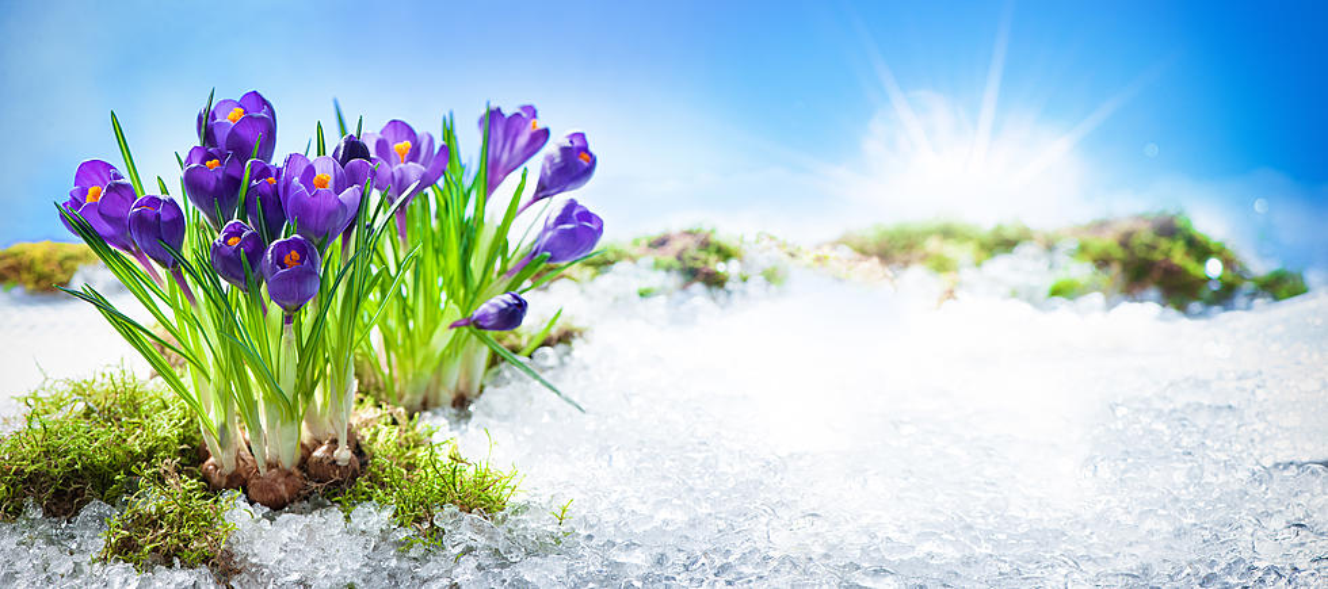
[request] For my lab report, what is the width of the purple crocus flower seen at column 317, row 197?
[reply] 3.6 centimeters.
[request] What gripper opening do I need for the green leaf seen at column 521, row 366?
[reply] 0.5 centimeters.
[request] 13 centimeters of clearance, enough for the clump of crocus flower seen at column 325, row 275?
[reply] No.
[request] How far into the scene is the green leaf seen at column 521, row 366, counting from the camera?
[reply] 49.0 centimeters.
